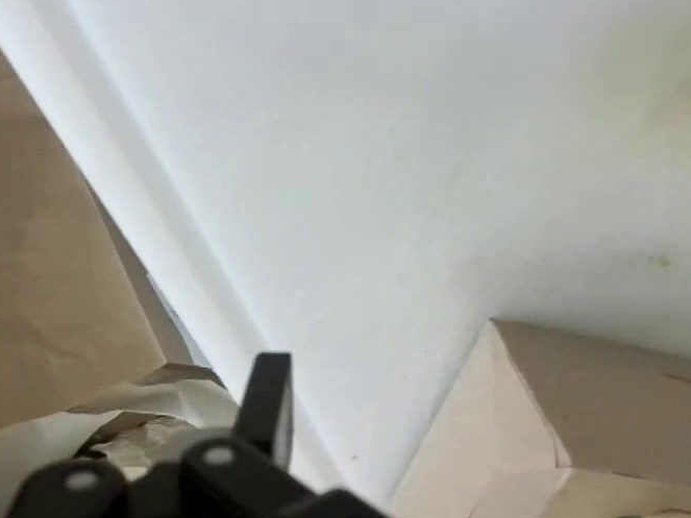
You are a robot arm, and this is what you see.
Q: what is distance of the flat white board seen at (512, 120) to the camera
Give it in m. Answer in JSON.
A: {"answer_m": 0.233}
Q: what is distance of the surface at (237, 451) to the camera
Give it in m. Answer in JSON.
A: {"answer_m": 0.114}
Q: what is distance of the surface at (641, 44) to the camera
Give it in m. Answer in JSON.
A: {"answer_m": 0.227}
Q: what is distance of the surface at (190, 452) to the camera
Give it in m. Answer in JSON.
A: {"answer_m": 0.114}
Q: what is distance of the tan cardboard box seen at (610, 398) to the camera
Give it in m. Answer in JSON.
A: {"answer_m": 0.247}
